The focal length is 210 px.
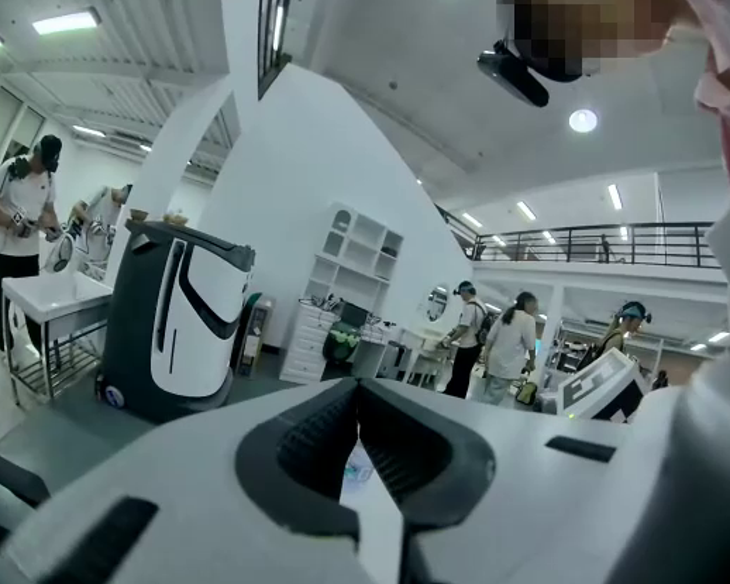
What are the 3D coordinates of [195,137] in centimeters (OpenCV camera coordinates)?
(-124.3, -111.6, 104.4)

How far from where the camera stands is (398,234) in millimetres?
2558

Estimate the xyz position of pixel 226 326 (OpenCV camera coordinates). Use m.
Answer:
(-0.726, 0.193, 0.989)

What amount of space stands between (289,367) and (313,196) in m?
1.823

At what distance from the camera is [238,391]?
54.68 inches

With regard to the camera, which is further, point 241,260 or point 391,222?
point 391,222

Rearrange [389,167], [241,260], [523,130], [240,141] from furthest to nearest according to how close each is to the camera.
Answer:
[523,130] → [389,167] → [240,141] → [241,260]

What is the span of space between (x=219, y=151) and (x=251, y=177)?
1.722 metres

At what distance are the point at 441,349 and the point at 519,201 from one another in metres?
5.841

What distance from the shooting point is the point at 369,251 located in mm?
2450

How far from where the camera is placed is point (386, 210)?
8.507ft

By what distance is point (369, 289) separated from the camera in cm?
259.2

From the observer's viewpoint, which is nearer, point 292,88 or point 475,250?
point 292,88

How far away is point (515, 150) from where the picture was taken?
4461 mm

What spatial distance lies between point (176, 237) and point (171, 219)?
217mm

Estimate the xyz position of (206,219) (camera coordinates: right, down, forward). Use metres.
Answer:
(-1.674, -0.746, 1.822)

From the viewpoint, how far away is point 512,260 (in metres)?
4.673

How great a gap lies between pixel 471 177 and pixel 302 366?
7.443 meters

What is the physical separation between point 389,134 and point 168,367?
714.3 cm

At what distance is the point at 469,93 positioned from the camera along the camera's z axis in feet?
11.149

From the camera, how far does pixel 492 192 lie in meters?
5.681

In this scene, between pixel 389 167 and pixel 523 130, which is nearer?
pixel 389 167

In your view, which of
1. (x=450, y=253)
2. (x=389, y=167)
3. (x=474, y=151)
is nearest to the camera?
(x=389, y=167)
